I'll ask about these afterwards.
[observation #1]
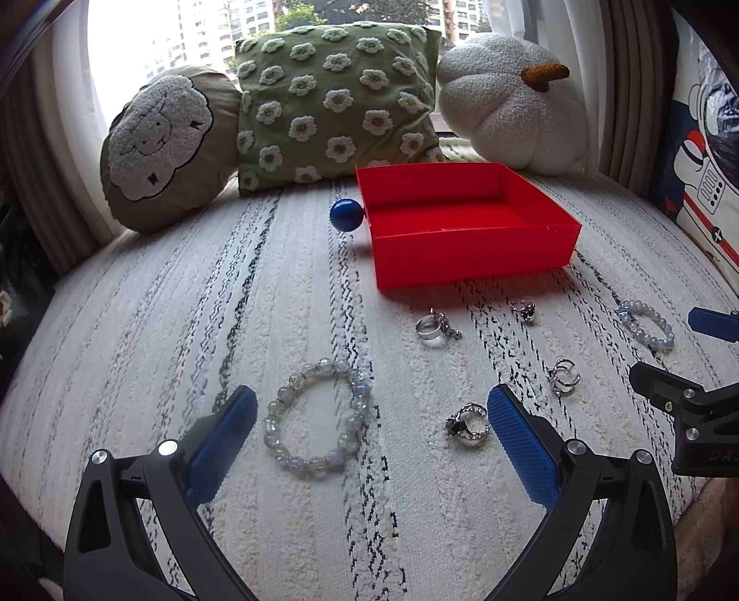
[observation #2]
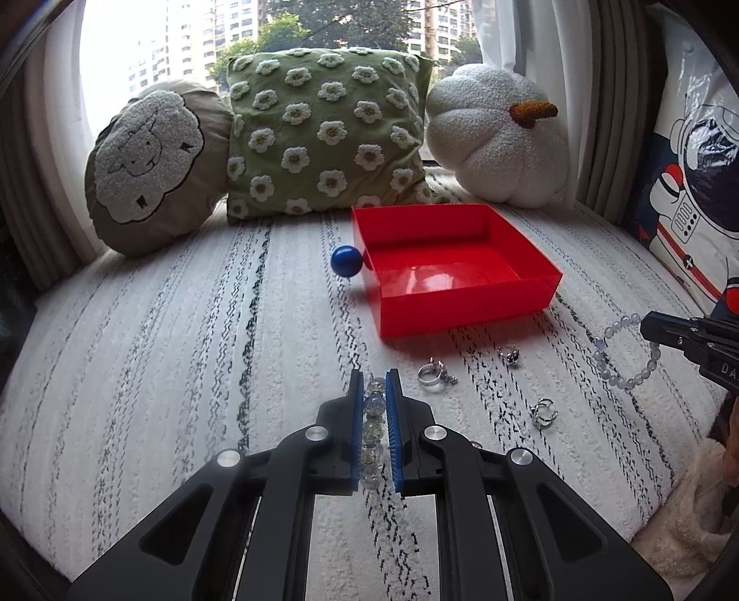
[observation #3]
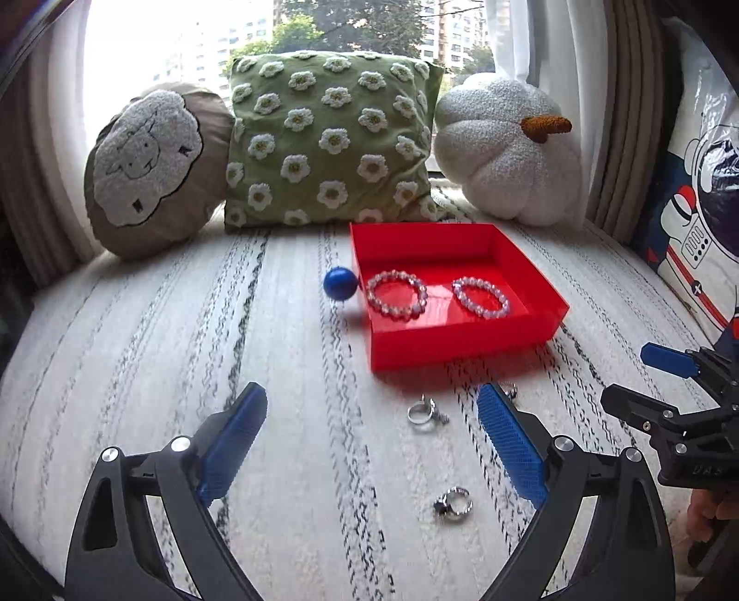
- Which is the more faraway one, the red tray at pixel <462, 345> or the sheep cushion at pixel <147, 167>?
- the sheep cushion
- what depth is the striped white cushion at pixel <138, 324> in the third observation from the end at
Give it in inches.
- 9.5 inches
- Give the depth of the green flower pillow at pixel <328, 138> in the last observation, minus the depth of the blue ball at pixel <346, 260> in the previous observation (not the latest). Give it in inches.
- 3.5 inches
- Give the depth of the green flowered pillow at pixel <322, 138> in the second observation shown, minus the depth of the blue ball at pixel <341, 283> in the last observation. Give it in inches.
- 4.7 inches
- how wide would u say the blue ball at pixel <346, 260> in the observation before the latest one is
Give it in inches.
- 1.3 inches
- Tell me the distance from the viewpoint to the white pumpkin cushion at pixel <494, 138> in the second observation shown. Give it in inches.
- 16.4 inches
